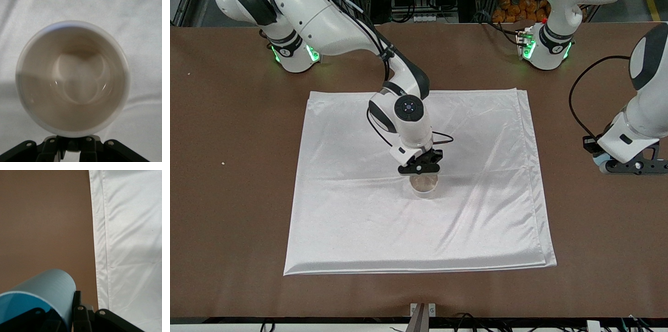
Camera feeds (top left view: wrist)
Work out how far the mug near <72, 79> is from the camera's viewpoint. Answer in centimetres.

~18.1 cm.

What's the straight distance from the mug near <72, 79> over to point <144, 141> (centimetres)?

~16.9 cm.

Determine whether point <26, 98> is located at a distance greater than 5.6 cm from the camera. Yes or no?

Yes.

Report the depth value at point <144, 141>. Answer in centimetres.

~22.4 cm.

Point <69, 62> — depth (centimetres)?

~17.8 cm.

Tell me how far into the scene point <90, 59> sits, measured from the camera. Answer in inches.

~7.1 in.

